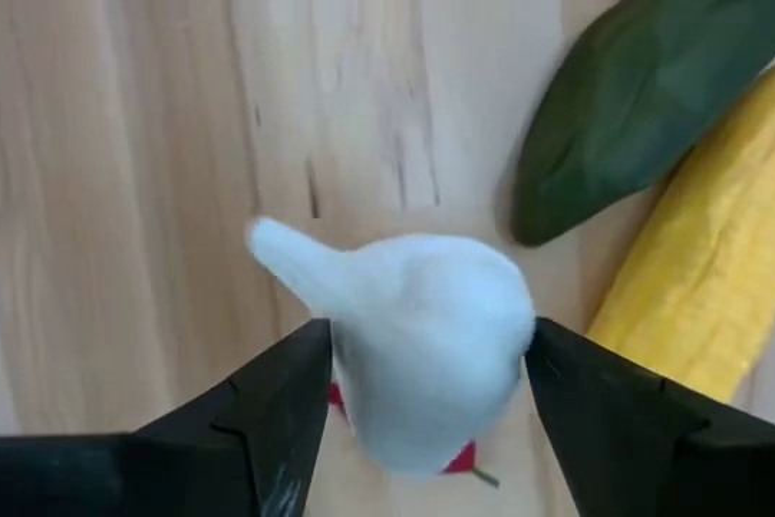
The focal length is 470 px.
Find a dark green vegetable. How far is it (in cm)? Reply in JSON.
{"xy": [662, 63], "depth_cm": 11.7}
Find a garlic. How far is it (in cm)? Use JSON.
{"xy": [424, 300], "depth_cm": 10.0}
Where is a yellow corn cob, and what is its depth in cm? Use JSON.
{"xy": [685, 320], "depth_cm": 11.8}
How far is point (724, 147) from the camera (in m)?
0.13
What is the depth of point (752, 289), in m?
0.12
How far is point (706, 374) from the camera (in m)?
0.12
